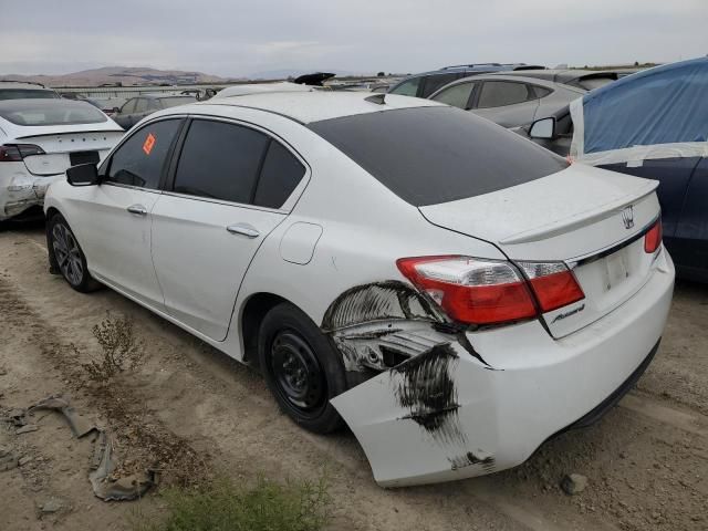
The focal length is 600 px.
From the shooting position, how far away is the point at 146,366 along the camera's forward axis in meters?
3.70

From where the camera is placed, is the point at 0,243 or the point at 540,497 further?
the point at 0,243

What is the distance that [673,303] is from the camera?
163 inches

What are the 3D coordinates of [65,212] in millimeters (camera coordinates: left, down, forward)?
(2238, -408, 4660)

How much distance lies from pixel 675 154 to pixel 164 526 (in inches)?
148

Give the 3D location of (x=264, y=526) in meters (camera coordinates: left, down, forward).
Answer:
(0.31, 0.90, 2.06)

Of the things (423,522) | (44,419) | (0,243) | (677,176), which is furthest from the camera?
(0,243)

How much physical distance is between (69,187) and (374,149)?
9.99ft

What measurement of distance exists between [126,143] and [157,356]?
58.1 inches

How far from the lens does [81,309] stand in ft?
15.3

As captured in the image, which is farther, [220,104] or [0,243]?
[0,243]

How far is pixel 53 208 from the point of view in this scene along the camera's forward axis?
494cm

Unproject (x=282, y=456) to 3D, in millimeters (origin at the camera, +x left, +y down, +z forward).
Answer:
(333, 891, 2801)

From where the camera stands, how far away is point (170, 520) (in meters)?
2.19

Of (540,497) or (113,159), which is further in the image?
(113,159)

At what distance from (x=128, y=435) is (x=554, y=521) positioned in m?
2.01

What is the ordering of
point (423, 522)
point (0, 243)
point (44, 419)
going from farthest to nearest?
1. point (0, 243)
2. point (44, 419)
3. point (423, 522)

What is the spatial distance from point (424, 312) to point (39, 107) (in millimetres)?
6571

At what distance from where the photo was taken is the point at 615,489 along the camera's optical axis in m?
2.48

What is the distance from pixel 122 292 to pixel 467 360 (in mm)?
2977

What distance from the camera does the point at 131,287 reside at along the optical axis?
13.3ft

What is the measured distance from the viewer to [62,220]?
4871 millimetres

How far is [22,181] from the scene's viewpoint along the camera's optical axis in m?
6.28
